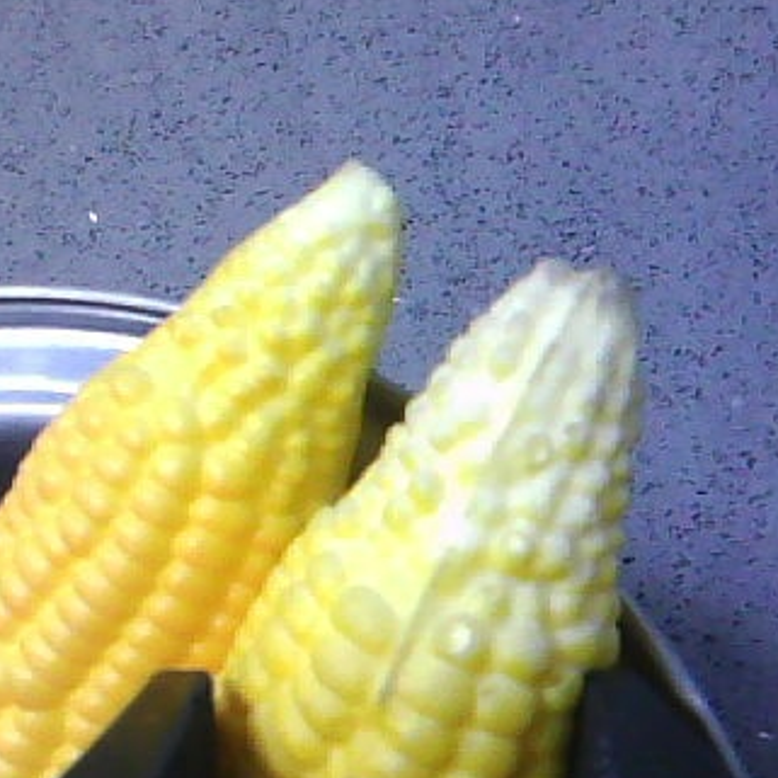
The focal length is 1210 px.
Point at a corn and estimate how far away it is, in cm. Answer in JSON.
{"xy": [418, 643], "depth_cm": 10.7}
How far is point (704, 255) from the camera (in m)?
0.33
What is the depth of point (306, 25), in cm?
41.0
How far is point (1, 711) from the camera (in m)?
0.14
